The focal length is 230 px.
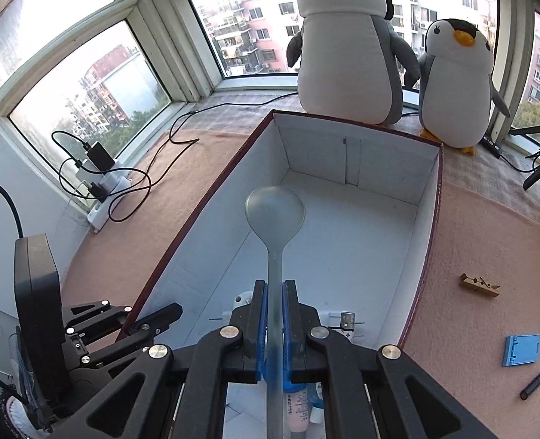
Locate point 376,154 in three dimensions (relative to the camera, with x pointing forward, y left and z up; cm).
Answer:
(22.0, -11.3, 7.0)

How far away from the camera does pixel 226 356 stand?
0.064 metres

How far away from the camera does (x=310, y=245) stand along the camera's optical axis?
0.843 ft

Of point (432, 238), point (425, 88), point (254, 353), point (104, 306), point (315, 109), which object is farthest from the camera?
point (315, 109)

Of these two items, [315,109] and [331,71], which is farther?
[315,109]

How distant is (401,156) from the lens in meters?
0.203

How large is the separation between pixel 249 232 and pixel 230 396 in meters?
0.195

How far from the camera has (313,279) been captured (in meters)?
0.235

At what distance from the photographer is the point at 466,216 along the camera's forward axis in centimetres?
21.7

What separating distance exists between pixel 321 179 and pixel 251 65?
0.402 metres

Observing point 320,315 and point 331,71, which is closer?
point 320,315

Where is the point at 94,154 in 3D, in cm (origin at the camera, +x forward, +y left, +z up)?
(35.8, 35.8, 13.6)

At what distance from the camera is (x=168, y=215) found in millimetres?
346

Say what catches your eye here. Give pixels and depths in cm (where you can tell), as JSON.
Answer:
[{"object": "clothespin", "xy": [478, 286]}, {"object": "translucent grey spoon", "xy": [275, 229], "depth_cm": 13.4}]

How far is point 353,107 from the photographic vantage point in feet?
0.999

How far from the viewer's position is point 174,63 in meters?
0.454

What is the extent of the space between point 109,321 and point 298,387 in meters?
0.173

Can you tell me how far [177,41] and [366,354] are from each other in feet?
2.138
